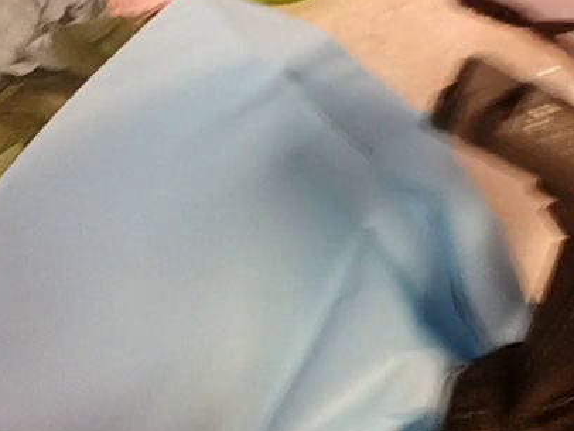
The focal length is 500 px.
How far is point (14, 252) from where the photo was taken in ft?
0.596

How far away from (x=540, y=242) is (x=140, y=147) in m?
0.252

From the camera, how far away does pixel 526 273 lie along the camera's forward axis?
0.284 meters

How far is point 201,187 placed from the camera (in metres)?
0.215

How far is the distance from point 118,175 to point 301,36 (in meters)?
0.120

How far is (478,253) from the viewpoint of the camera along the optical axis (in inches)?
8.32

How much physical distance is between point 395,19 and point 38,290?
0.423m

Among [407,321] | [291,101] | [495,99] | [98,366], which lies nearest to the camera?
[495,99]

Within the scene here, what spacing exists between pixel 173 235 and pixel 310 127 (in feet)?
0.299

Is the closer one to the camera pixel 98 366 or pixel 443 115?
pixel 443 115

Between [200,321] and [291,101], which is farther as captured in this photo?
[291,101]

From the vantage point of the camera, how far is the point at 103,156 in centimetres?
20.4

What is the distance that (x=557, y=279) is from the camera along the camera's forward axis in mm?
148

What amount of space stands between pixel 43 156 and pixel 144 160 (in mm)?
45

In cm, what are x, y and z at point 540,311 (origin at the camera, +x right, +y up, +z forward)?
(8.5, -3.2, 15.0)

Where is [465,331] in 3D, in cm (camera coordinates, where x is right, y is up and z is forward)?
(7.9, -5.1, 20.8)

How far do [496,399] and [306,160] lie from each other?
0.457 ft

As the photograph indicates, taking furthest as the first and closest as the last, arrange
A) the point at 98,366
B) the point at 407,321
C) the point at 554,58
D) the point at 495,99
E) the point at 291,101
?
the point at 554,58
the point at 291,101
the point at 407,321
the point at 98,366
the point at 495,99

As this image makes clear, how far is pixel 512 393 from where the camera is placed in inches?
6.03

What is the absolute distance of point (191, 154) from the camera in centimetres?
21.8

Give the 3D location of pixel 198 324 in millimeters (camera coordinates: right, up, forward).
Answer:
(-35, -43, 192)

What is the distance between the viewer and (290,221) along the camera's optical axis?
0.224 metres

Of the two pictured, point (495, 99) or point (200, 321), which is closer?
point (495, 99)
